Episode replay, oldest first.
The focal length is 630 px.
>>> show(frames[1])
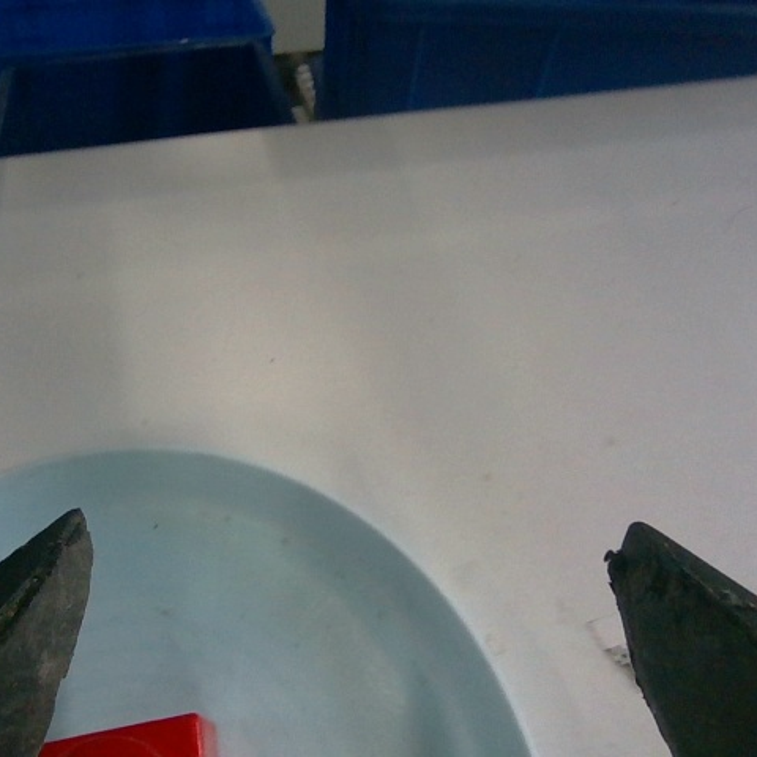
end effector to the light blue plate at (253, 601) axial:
3.7 centimeters.
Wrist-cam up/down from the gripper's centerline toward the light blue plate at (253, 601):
Down.
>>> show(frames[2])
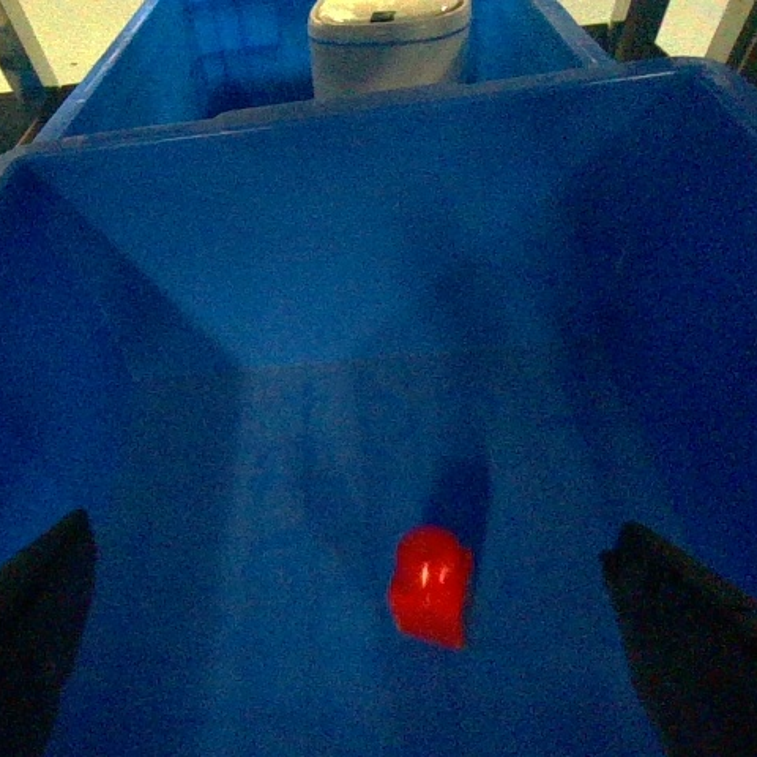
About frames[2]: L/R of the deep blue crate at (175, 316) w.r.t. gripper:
Left.
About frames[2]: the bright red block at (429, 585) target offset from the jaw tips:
Right 4.6 centimeters, down 13.7 centimeters and forward 11.6 centimeters.
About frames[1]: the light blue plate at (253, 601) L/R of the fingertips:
Left.
